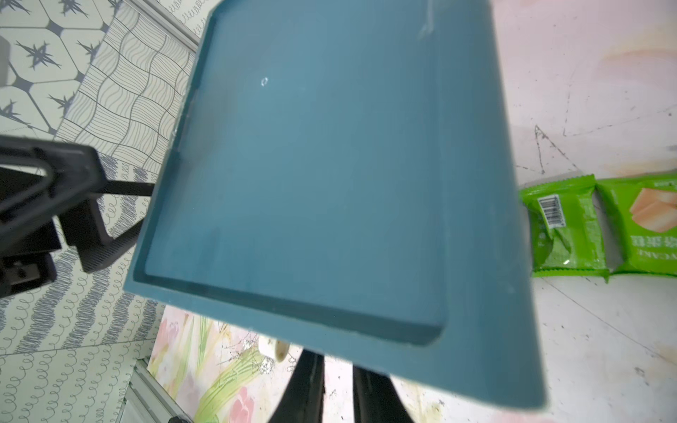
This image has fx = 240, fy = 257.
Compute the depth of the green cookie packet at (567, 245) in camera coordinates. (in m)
0.192 m
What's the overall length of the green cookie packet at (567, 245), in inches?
2.9 in
